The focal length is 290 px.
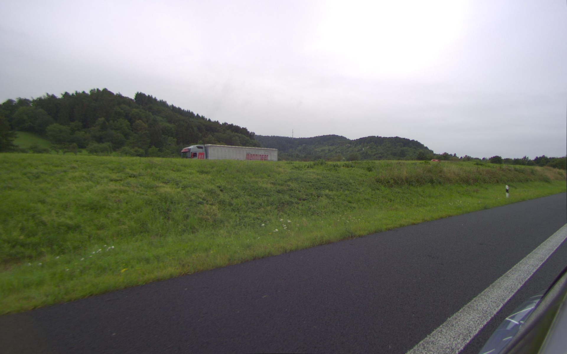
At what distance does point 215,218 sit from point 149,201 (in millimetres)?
2055

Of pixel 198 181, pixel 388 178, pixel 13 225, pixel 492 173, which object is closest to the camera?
pixel 13 225

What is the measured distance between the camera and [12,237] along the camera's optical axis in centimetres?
597

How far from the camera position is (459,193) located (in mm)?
20786

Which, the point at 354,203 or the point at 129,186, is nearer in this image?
the point at 129,186

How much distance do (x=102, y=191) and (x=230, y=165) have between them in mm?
8899

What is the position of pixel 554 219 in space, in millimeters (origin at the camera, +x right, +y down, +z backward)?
(9569, 1538, -10226)

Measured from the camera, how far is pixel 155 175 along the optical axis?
11.7m

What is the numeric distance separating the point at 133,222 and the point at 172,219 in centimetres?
104

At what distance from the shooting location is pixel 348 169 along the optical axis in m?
19.8

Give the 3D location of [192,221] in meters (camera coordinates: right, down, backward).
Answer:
(-2.37, 1.24, -7.97)

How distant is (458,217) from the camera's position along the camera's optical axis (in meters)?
10.5

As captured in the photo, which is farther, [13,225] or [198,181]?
[198,181]

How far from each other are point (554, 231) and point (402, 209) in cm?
543

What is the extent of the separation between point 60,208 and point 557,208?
19.8m

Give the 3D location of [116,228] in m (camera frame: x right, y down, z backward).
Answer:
(-3.86, 1.25, -6.93)

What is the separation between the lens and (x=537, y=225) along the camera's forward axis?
8.92m

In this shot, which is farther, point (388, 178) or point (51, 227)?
point (388, 178)

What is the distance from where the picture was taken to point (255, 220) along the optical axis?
8.82 metres

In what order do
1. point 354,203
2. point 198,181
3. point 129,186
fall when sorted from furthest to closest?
1. point 354,203
2. point 198,181
3. point 129,186

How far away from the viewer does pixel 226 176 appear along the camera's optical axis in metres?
13.2

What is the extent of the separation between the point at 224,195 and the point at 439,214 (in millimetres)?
7906

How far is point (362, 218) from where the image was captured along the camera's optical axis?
9757 mm
